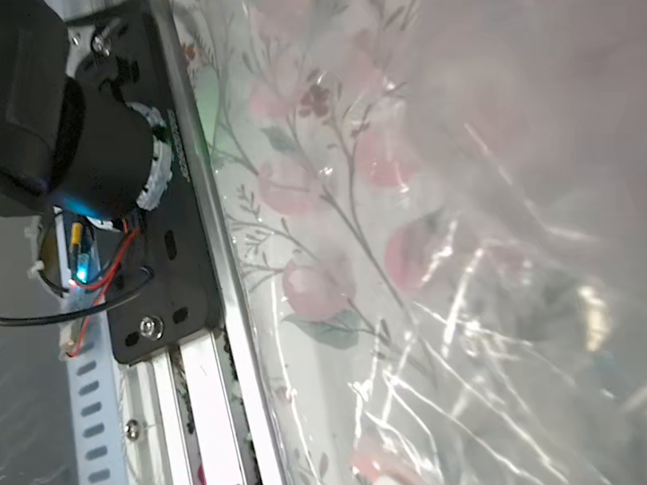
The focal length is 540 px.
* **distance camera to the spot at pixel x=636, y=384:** 19 centimeters
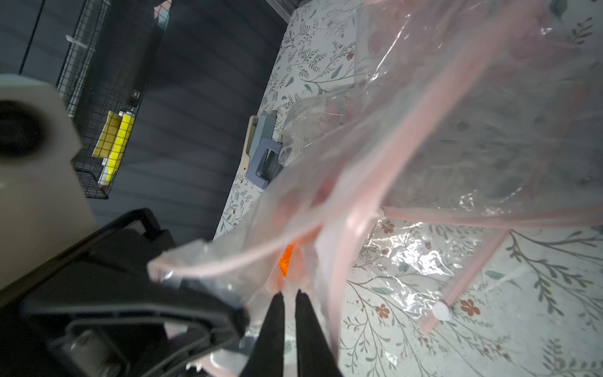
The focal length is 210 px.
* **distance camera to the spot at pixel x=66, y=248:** 10 centimeters
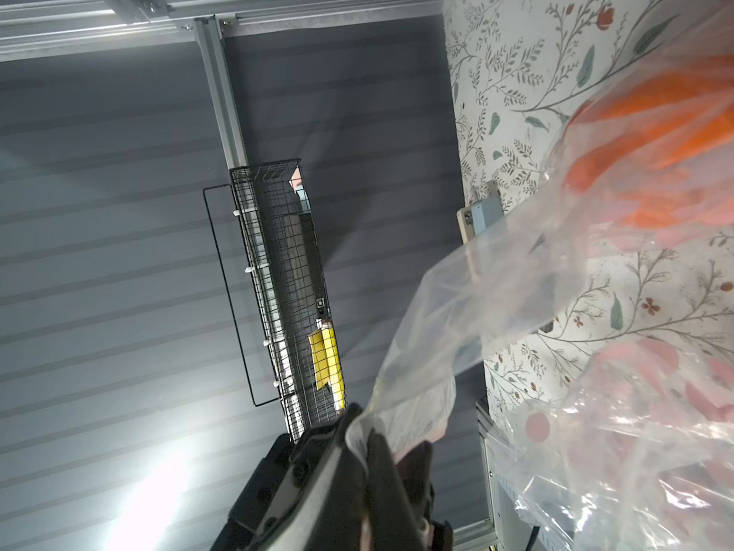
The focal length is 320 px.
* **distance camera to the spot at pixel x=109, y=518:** 59 centimeters
